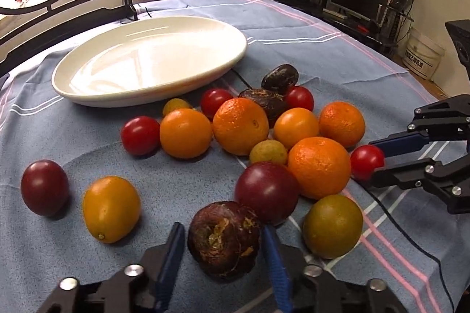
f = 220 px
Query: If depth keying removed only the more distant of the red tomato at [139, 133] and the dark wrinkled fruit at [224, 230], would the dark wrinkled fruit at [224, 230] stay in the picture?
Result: yes
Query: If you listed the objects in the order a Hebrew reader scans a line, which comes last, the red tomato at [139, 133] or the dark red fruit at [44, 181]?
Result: the dark red fruit
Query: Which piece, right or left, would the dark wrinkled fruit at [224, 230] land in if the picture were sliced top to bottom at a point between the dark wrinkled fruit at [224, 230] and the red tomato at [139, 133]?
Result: right
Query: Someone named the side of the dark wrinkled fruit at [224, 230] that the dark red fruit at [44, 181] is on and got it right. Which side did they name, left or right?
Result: left
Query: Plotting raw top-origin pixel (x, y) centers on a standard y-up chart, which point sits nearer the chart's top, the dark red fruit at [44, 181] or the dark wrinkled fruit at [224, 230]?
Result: the dark wrinkled fruit
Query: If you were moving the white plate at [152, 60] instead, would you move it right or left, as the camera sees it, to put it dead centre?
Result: right
